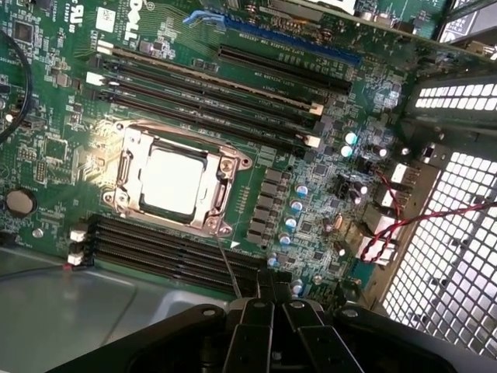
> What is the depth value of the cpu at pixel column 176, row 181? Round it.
0.22 m
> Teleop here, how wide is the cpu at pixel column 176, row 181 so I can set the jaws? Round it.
0.04 m
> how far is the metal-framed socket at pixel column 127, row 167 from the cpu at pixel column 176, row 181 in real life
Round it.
0.04 m
